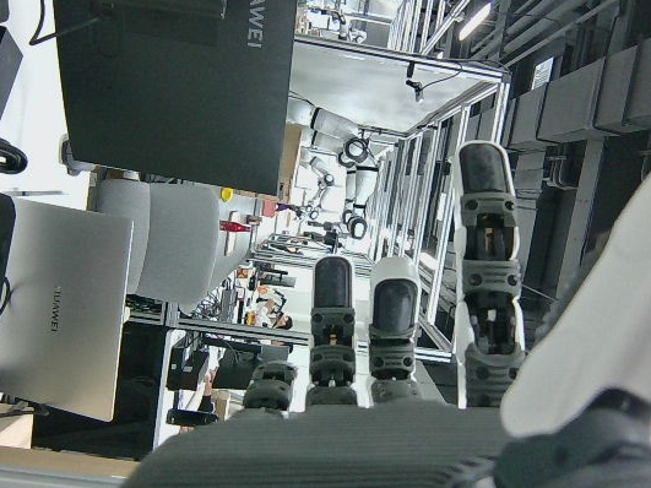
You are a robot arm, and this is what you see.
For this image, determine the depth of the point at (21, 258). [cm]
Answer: Somewhere near 89.6 centimeters.
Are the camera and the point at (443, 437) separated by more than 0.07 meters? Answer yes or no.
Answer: Yes.
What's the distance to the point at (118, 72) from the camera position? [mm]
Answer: Looks like 796 millimeters.
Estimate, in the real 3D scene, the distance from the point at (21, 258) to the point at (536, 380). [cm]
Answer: It's about 94.2 centimeters.
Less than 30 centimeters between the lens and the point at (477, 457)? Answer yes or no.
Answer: Yes.
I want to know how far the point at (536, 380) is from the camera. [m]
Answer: Approximately 0.103 meters.
